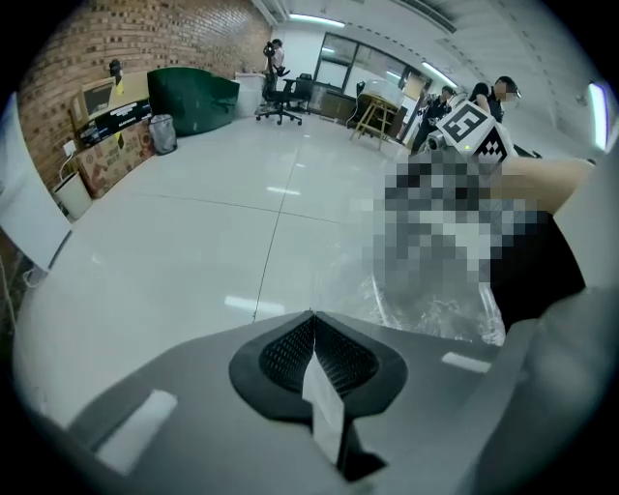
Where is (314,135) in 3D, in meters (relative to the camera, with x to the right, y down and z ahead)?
(0.041, -1.305, 1.542)

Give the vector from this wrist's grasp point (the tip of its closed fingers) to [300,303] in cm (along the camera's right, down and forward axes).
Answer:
(-3.8, 10.9, 26.7)

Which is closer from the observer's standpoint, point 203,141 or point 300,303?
point 300,303

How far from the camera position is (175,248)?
371 mm

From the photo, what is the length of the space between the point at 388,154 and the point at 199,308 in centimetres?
270.5

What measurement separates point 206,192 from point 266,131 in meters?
1.237

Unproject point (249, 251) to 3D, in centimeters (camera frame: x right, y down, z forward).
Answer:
(-19.5, 2.8, 43.6)

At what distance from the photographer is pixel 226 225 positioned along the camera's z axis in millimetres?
475

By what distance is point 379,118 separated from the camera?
248.1 centimetres

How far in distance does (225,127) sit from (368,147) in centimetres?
193.4

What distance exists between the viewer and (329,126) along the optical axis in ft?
7.830

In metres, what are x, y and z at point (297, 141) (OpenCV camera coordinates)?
(-0.135, -0.980, 1.241)

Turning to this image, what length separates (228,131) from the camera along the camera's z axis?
1201mm

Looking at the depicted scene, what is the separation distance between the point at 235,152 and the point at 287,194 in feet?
2.065

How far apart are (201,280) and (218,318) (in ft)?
0.388

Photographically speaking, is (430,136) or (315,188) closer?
(430,136)

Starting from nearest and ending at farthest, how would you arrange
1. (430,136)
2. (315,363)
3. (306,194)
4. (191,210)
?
(430,136)
(315,363)
(191,210)
(306,194)

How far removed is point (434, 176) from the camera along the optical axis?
16.7 cm

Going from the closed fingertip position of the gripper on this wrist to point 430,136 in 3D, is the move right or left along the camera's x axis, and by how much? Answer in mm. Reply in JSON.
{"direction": "right", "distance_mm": 166}

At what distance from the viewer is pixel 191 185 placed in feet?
1.862

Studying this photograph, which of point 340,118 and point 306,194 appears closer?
point 306,194

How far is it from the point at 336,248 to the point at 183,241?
20.89 inches

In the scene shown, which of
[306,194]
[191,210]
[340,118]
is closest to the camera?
[191,210]

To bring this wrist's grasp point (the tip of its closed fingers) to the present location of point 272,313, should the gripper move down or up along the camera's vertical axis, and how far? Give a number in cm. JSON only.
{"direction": "down", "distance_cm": 12.6}

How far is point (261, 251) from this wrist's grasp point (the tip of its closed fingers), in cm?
37.6

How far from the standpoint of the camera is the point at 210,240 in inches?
16.75

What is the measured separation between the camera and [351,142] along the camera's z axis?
175.6cm
